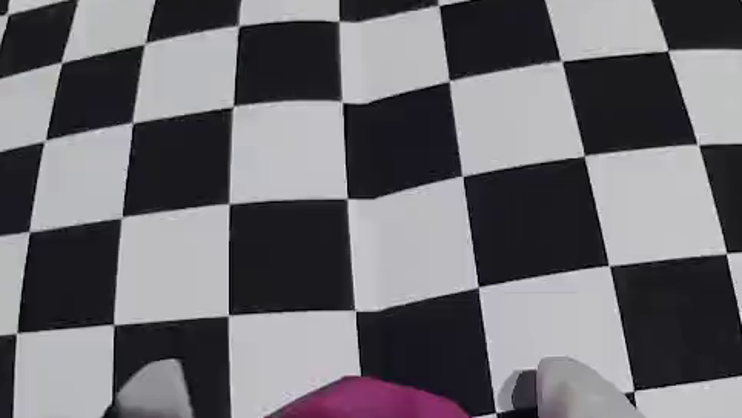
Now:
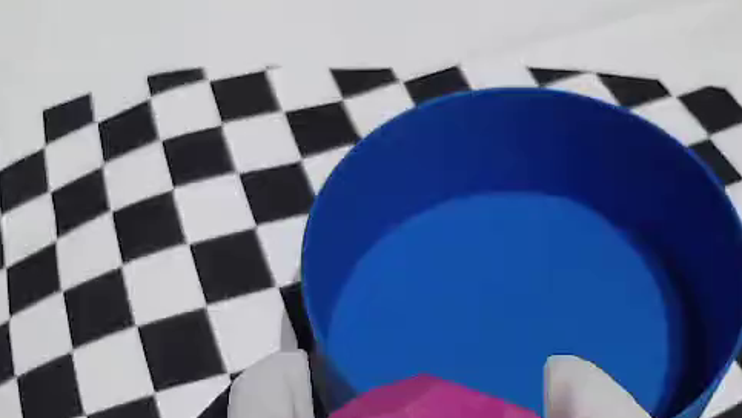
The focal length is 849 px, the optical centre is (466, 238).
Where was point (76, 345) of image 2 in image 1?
[590, 151]
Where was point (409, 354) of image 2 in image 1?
out of view
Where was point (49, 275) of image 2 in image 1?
[533, 35]
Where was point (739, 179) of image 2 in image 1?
out of view
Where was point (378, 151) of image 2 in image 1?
out of view
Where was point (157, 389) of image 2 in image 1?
[730, 252]
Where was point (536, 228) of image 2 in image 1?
out of view
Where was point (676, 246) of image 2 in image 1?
out of view
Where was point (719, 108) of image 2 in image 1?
out of view
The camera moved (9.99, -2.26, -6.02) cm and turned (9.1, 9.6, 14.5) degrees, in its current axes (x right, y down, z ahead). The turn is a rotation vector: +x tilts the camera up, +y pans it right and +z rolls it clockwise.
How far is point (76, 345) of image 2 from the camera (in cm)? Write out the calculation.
In image 1: (590, 151)
Lens distortion: too large to triangulate
Estimated depth ≈ 20.1 cm
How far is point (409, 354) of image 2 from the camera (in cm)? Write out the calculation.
In image 1: out of view, so can't triangulate
Estimated depth ≈ 21.0 cm
